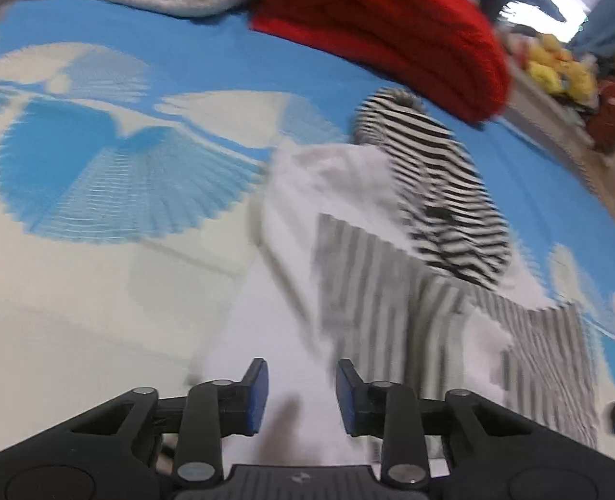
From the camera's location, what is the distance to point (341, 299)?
0.954ft

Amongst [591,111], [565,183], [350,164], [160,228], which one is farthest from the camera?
[591,111]

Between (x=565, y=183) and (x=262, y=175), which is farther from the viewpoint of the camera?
(x=565, y=183)

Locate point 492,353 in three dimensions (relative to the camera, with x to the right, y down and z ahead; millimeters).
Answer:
(180, 97, 306)

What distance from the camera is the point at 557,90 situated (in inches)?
42.57

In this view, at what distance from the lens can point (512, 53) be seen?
146.2 centimetres

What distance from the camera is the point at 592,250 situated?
0.69 meters

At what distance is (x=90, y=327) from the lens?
201 mm

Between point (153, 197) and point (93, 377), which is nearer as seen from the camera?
point (93, 377)

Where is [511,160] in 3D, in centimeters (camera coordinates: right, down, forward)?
(47.8, -21.9, 73.1)

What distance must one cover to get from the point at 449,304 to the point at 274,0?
0.61 meters

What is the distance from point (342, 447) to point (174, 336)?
0.451 ft

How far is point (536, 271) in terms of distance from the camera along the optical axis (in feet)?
1.59

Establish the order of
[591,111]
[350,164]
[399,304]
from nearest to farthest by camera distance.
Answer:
[399,304], [350,164], [591,111]

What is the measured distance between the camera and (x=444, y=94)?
0.69 metres

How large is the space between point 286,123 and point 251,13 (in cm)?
41.2

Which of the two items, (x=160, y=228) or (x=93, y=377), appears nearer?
(x=93, y=377)

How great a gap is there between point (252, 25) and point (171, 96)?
0.35 m

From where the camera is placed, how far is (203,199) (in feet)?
0.98

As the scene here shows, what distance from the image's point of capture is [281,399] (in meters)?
0.23

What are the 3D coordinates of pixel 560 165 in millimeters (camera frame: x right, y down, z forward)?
(867, -312, 992)

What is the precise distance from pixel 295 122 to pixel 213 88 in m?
0.11

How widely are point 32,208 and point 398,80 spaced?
28.00 inches
